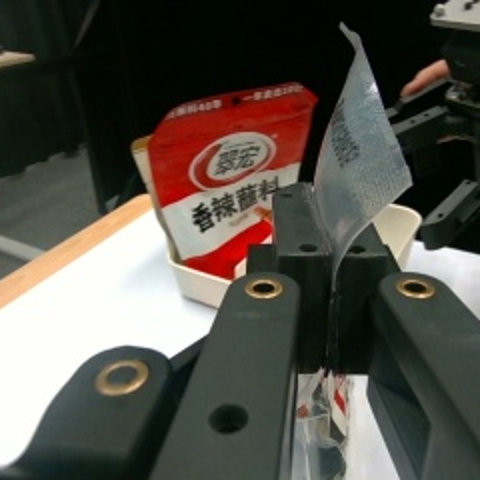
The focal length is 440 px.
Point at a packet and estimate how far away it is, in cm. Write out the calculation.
Location: (229, 139)
Endpoints: (195, 269), (239, 92)
Apparent size = √((239 − 195)² + (269 − 92)²) = 182 px
Physical size ≈ 17.5 cm
Distance from the camera = focal length × physical size / apparent size = 440 × 17.5 / 182 = 42.3 cm
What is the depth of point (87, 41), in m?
1.298
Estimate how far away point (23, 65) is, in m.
1.174
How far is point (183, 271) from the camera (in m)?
0.430
